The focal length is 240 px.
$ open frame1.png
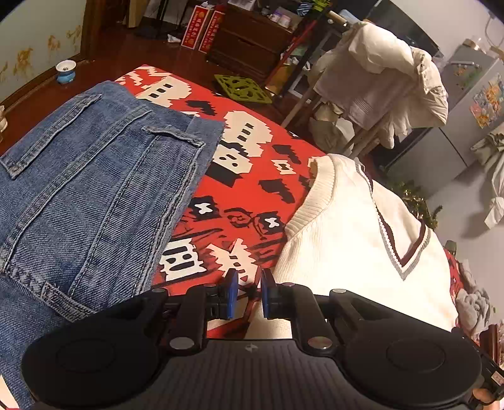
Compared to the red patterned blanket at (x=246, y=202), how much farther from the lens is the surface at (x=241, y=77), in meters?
About 1.076 meters

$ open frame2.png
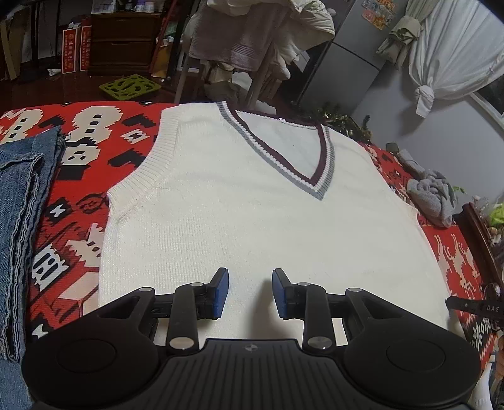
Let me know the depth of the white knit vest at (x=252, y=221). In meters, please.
About 0.206 meters

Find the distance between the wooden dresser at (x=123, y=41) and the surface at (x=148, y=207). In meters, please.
About 1.574 meters

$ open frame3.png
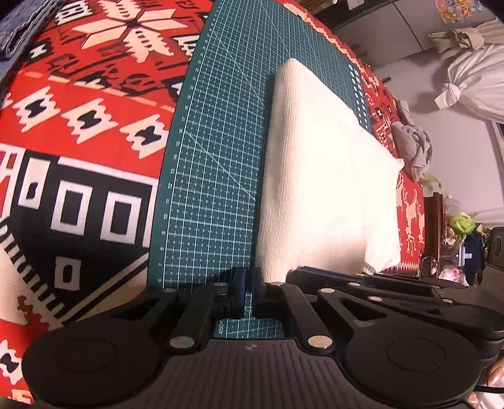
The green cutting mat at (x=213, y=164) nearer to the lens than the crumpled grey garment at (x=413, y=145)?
Yes

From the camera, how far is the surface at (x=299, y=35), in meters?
About 0.245 meters

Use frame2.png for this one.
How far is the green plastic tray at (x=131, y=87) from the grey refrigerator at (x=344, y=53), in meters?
About 1.348 meters

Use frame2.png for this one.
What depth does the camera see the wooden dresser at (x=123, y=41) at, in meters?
About 0.994 meters

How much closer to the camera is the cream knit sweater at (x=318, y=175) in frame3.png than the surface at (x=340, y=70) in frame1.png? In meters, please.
0.521 meters

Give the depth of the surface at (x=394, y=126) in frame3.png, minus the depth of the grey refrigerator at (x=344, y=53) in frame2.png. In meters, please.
-0.803 meters

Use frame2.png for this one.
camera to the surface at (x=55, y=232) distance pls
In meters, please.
About 0.140 meters

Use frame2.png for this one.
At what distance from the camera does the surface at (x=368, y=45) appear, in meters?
About 1.114 meters

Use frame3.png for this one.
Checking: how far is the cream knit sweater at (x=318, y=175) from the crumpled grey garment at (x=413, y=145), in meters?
About 0.339 meters

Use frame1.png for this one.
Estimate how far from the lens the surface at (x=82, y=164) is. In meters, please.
About 0.136 meters

